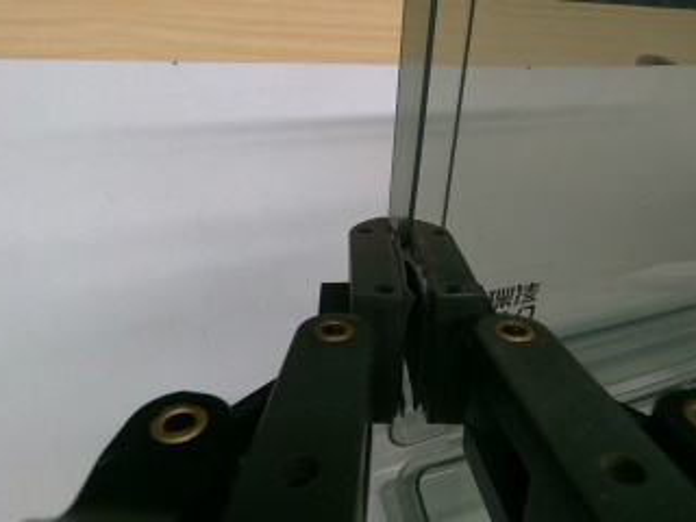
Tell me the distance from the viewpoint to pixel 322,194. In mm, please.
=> 205
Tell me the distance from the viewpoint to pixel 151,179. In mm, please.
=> 191
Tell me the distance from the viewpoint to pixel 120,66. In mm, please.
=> 217
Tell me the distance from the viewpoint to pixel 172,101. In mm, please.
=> 213
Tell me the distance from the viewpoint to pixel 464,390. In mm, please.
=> 80
